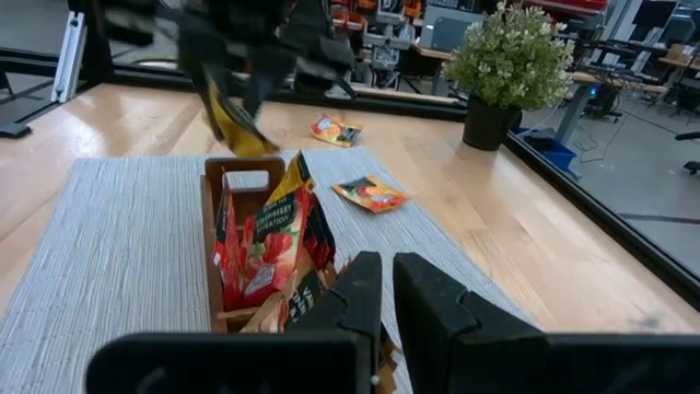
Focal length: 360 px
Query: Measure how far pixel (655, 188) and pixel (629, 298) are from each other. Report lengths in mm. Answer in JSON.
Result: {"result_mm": 3043}
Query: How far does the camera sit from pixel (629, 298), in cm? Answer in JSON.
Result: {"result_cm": 33.5}
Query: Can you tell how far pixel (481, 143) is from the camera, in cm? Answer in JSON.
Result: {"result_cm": 60.5}
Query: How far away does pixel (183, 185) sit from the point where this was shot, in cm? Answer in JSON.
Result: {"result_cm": 38.1}
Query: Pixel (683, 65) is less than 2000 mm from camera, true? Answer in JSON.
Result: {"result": false}
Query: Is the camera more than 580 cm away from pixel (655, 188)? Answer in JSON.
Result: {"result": false}
